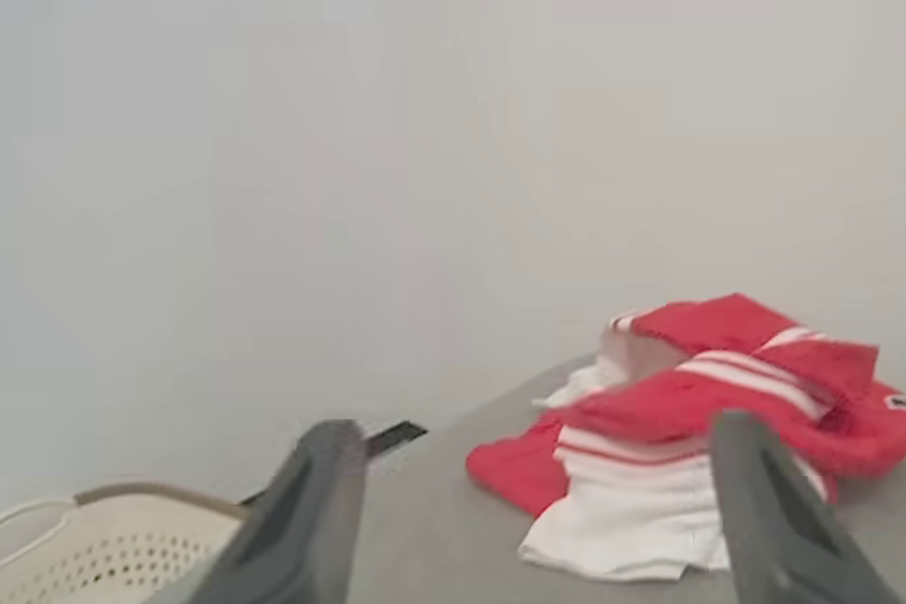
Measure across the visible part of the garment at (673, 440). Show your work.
Physical span ≈ 16.6 cm
Endpoints: (533, 525), (839, 341)
Span in the image = sqrt((839 - 533)^2 + (525 - 341)^2) = 357 px
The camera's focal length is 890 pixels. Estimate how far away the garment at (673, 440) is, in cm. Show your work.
Depth = focal length * physical span / span in the image = 890 * 16.6 / 357 = 41.4 cm
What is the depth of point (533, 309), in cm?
93.1
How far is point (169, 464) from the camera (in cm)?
88.6
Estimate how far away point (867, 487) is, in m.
0.439
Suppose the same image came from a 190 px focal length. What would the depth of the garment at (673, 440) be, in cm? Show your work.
Depth = focal length * physical span / span in the image = 190 * 16.6 / 357 = 8.8 cm
